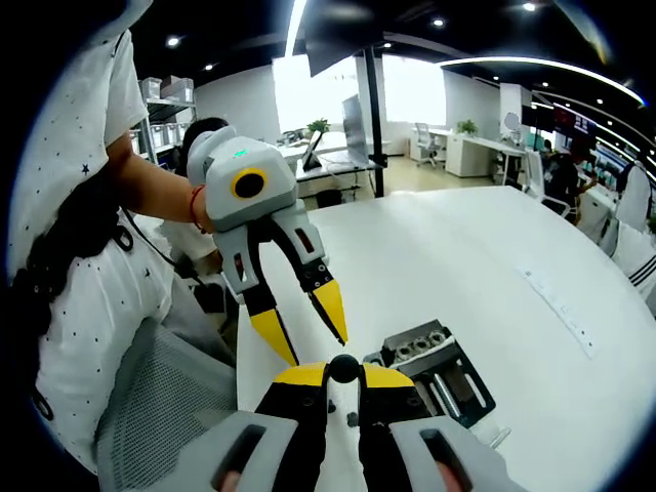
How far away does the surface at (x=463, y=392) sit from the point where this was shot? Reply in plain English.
The distance from the camera to the surface at (x=463, y=392) is 192 mm.

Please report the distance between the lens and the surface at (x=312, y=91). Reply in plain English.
By my estimate, the surface at (x=312, y=91) is 3238 mm from the camera.

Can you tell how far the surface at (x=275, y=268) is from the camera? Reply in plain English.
From the viewpoint of this photo, the surface at (x=275, y=268) is 463 mm away.

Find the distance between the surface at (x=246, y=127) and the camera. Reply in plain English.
The camera depth at the surface at (x=246, y=127) is 3431 mm.

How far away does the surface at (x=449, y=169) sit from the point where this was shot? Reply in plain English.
From the lens, the surface at (x=449, y=169) is about 3115 mm away.

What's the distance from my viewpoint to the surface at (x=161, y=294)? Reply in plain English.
From the viewpoint of this photo, the surface at (x=161, y=294) is 212 mm away.

